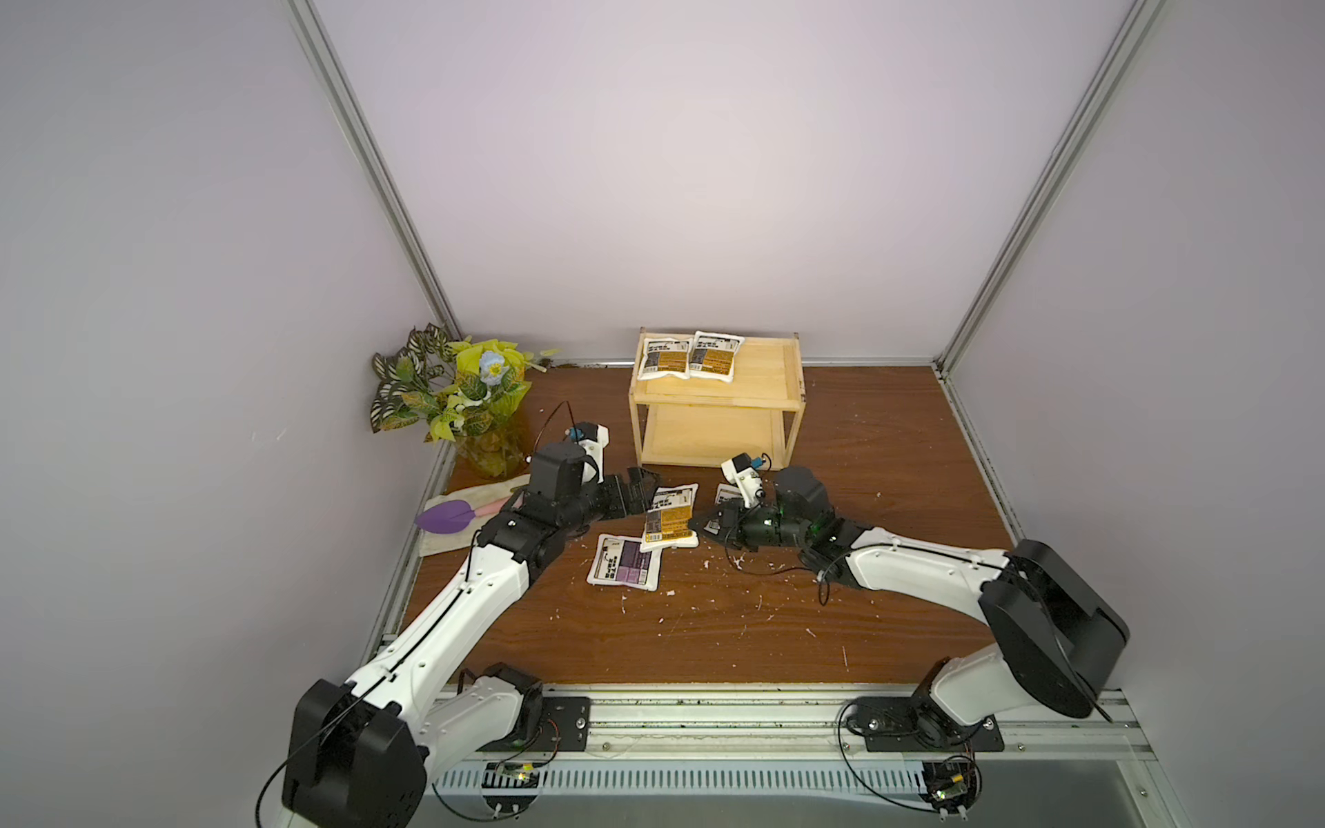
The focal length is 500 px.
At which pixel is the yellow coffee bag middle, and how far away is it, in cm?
(713, 355), 93.0 cm
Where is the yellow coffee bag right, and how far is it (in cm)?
(663, 357), 93.6 cm
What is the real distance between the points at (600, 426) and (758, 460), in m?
0.257
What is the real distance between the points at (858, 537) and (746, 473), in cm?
20.4
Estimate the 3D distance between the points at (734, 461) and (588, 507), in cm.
25.2
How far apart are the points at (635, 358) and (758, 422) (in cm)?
32.6
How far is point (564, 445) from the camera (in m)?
0.657
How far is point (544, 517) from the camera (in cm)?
61.2
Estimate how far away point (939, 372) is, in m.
1.262
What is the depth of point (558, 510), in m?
0.615
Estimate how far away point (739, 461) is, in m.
0.807
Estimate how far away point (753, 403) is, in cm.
88.3
